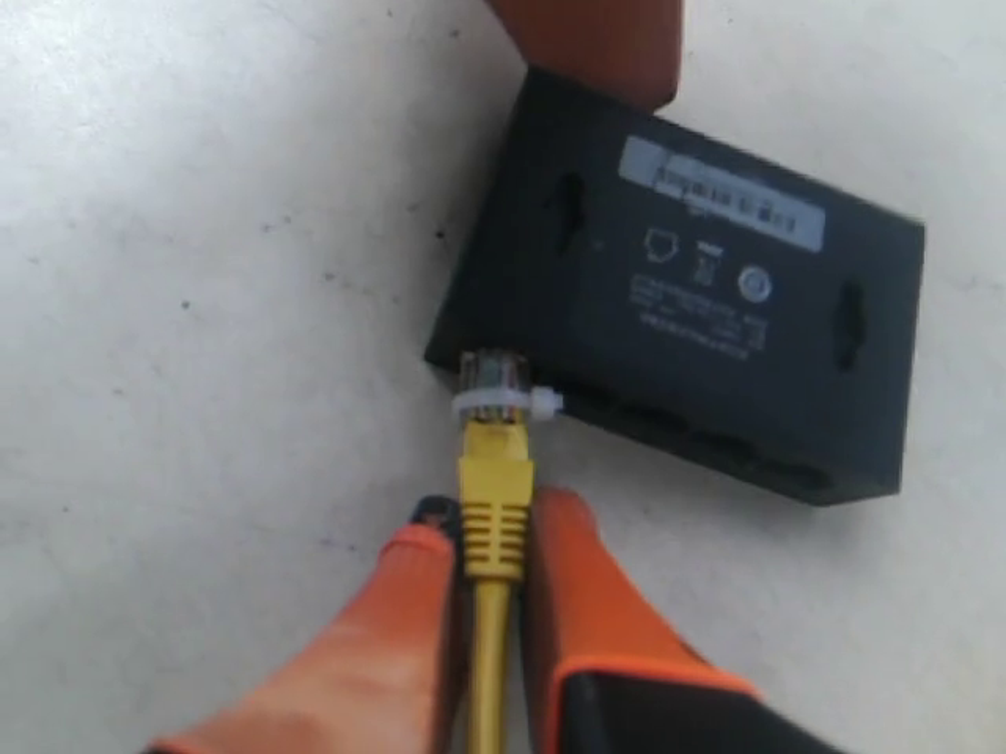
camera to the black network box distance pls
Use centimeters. 12.8 cm
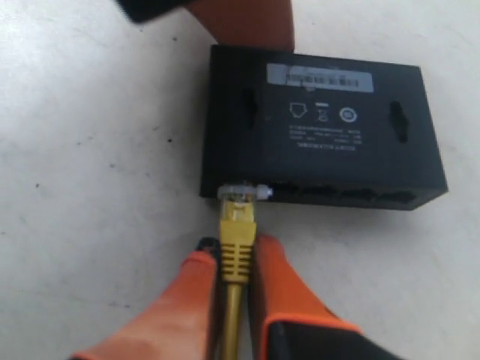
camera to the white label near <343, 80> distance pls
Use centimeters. 13.1 cm
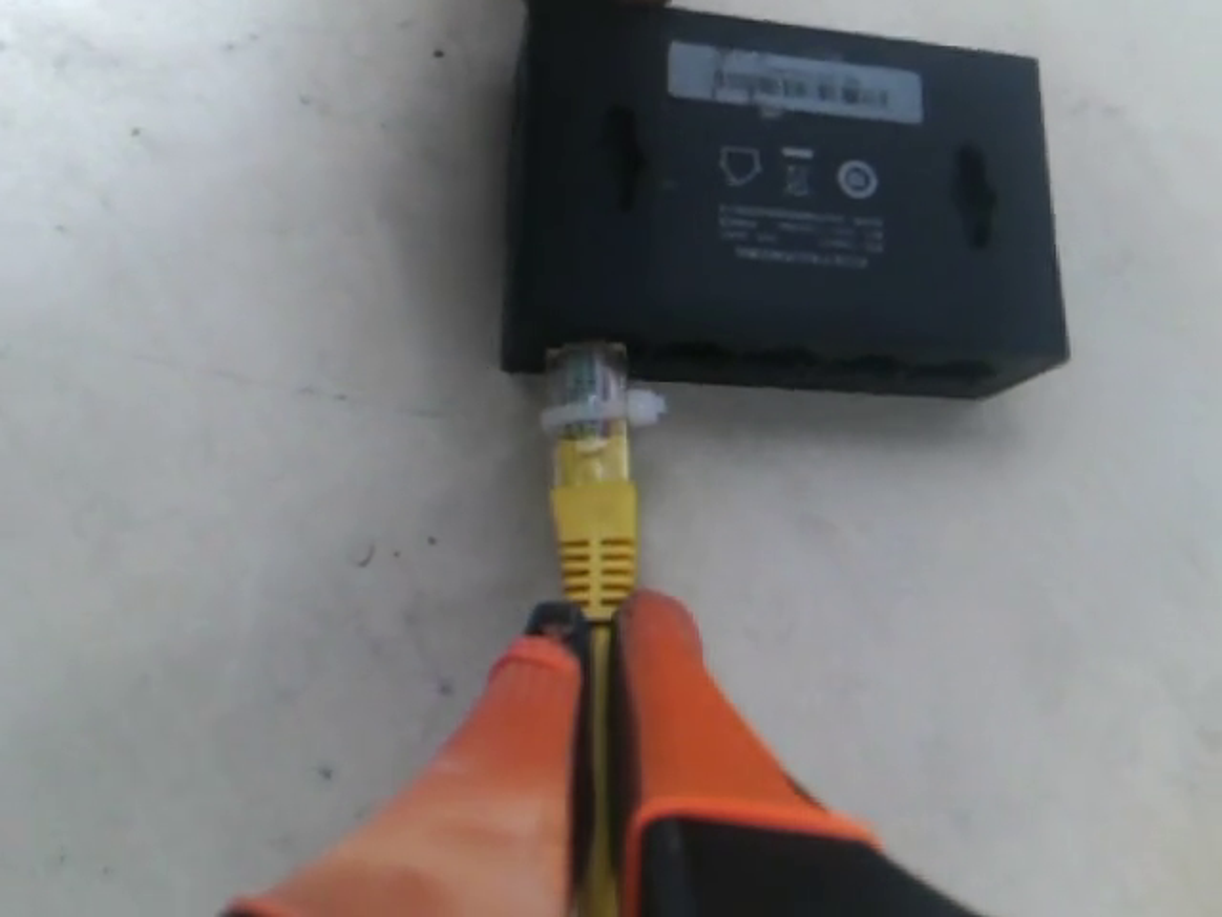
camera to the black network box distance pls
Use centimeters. 13.4 cm
